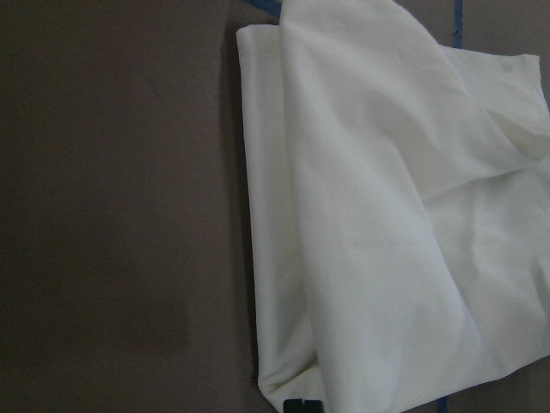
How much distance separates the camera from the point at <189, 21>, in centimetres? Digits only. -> 21.1
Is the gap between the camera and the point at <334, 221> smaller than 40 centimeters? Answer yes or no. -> Yes.
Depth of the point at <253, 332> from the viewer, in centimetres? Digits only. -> 21.2
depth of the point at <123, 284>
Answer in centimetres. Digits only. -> 18.2
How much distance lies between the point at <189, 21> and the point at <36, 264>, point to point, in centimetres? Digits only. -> 14.1
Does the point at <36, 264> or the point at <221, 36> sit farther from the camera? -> point at <221, 36>
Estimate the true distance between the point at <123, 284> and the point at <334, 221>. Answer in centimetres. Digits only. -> 10.4
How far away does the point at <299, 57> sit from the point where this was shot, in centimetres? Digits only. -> 21.3
